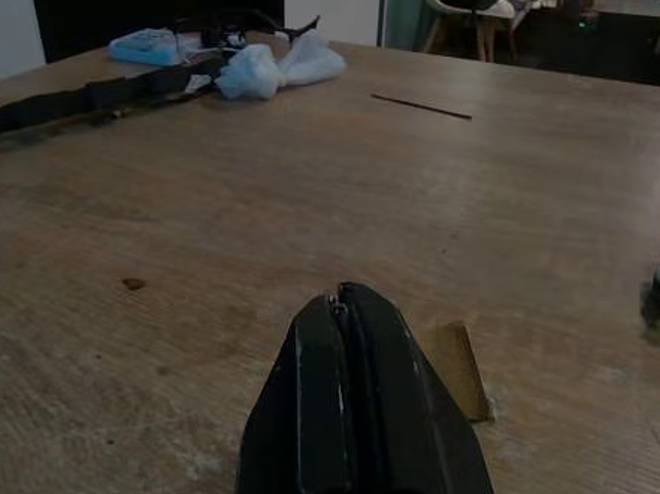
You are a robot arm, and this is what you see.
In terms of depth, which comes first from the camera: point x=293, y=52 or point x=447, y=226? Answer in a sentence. Comparing how far point x=293, y=52 and point x=447, y=226 are from the camera, the nearer is point x=447, y=226.
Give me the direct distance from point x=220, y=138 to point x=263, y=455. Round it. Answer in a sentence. As the crow flies, point x=220, y=138 to point x=263, y=455 is 39 cm.
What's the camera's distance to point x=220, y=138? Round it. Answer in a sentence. The estimated depth of point x=220, y=138 from the camera is 45 cm.
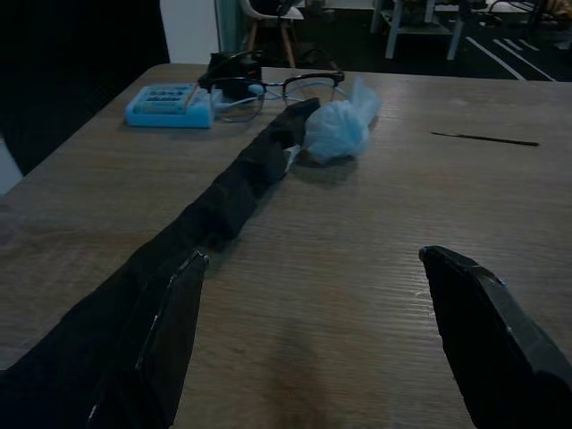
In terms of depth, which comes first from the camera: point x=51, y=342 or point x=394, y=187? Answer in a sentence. Comparing how far point x=51, y=342 and point x=394, y=187 are from the camera, the nearer is point x=51, y=342.
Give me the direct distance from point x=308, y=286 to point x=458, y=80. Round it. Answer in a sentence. As the crow flies, point x=308, y=286 to point x=458, y=80 is 38 cm.
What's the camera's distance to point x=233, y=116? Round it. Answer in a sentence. The estimated depth of point x=233, y=116 from the camera is 37 cm.
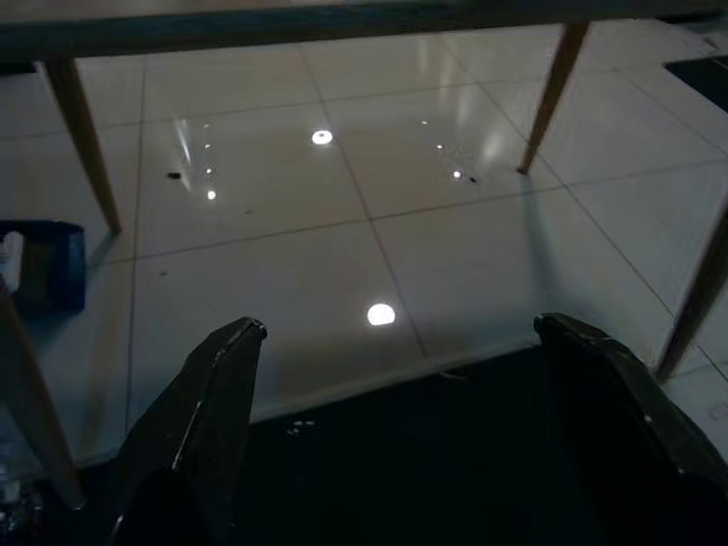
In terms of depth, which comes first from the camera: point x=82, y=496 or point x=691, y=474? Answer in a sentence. Comparing how far point x=82, y=496 and point x=691, y=474 are from the camera, the nearer is point x=691, y=474.
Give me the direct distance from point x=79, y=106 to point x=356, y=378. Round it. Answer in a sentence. As the crow flies, point x=79, y=106 to point x=356, y=378 is 73 cm.
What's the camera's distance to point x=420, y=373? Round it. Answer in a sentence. The estimated depth of point x=420, y=373 from the camera is 92 cm.
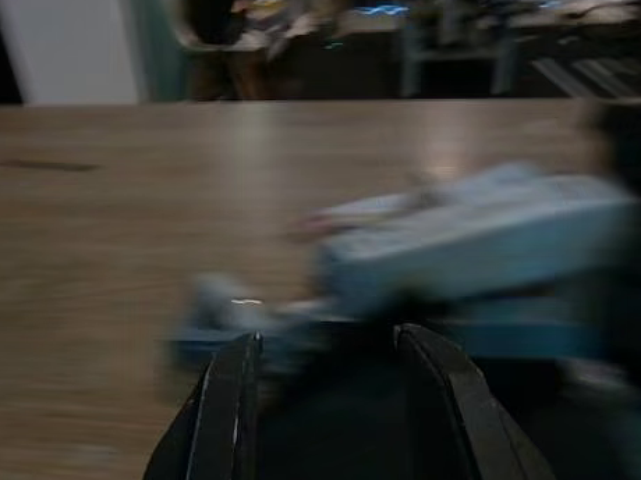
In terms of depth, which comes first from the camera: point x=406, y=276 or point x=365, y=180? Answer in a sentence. Comparing how far point x=406, y=276 and point x=365, y=180 are from the camera, the nearer is point x=406, y=276.
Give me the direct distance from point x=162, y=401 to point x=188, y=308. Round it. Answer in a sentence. As the crow flies, point x=162, y=401 to point x=188, y=308 is 4 cm.
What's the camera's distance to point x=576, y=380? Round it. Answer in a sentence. The estimated depth of point x=576, y=380 from the camera is 19 cm.
